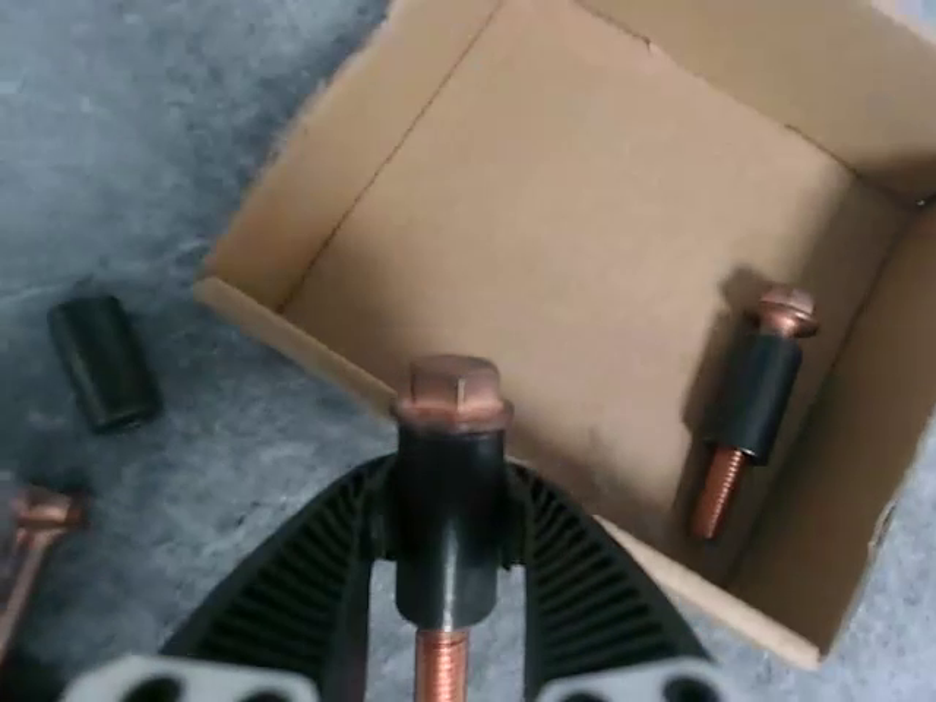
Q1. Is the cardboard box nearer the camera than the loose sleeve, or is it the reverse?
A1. loose sleeve

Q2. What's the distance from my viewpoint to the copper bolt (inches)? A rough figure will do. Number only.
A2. 7

